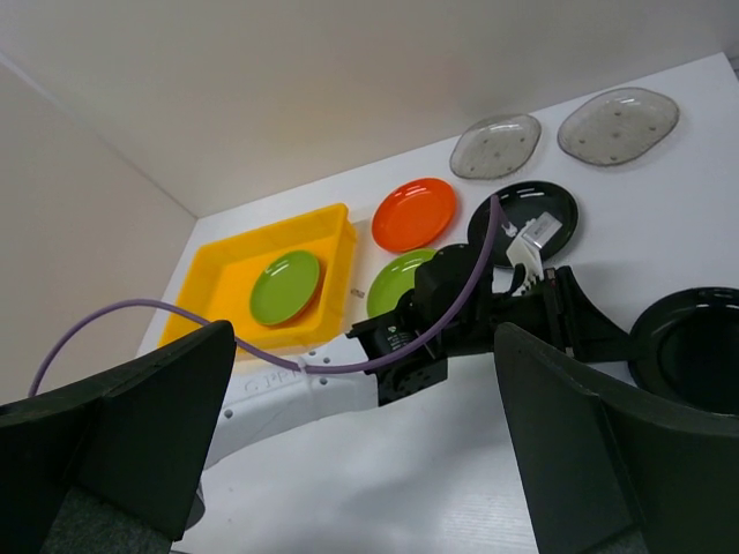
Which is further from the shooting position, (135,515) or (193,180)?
(193,180)

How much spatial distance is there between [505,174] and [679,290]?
11.98 inches

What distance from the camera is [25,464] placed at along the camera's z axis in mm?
63

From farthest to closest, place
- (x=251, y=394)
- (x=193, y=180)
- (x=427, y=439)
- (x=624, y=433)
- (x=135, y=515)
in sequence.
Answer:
(x=193, y=180), (x=427, y=439), (x=251, y=394), (x=135, y=515), (x=624, y=433)

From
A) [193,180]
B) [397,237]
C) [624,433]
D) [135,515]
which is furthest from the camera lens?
[193,180]

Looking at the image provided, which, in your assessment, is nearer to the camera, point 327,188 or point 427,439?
point 427,439

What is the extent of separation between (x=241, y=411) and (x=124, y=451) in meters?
0.31

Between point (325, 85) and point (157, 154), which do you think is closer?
point (325, 85)

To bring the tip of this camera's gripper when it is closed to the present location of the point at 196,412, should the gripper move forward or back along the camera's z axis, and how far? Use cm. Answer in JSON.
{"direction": "back", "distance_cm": 3.0}

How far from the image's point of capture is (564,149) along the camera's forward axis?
0.67 meters

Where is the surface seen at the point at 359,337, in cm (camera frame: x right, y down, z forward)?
(-1.9, 6.2, 43.9)

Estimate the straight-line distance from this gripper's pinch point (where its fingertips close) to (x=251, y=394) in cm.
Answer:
27.9

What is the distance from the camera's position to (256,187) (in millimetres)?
1014

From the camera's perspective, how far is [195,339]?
0.12 metres

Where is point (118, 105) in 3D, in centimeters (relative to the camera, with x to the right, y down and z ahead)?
(-50.9, -32.8, 87.2)

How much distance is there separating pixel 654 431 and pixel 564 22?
71.7 cm

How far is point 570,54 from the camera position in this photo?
668 mm

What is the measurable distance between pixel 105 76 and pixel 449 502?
2.964 feet

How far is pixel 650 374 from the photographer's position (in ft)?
1.48

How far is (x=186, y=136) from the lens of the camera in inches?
36.09

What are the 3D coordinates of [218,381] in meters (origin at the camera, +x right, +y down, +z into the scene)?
(-0.049, 0.032, 0.136)

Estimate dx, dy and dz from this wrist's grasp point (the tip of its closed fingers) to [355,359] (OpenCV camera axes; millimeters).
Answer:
(-17, 60, 268)

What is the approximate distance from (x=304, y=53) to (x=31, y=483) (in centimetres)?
77.0

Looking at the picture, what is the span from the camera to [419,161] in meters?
0.83

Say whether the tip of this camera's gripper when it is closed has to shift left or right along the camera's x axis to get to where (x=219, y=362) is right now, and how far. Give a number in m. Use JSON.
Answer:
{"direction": "left", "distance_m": 0.043}

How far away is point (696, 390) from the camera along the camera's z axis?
42.8cm

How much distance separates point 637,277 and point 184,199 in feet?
3.20
